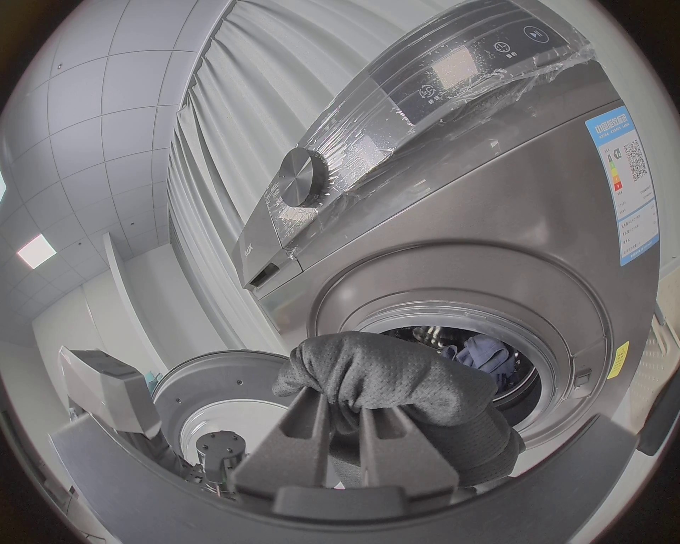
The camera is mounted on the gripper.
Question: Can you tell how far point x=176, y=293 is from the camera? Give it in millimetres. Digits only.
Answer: 2910

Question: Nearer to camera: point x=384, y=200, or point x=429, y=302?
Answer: point x=384, y=200

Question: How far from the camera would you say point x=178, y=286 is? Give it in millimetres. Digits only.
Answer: 2973

